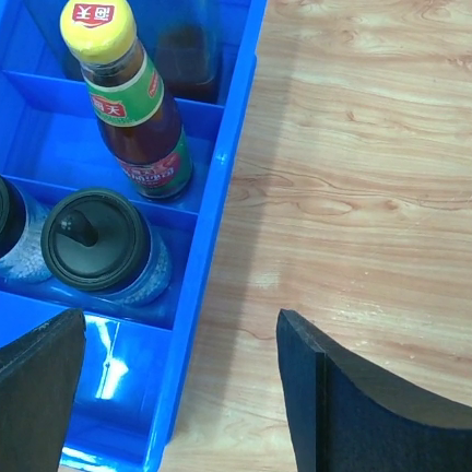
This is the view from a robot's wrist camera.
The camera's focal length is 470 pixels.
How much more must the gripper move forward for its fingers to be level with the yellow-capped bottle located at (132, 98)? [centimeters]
About 14.3cm.

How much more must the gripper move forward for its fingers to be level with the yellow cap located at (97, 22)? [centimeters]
About 13.3cm.

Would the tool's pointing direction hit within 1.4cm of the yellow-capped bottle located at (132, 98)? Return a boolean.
false

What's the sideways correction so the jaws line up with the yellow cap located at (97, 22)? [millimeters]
It comes to 39mm to the left.

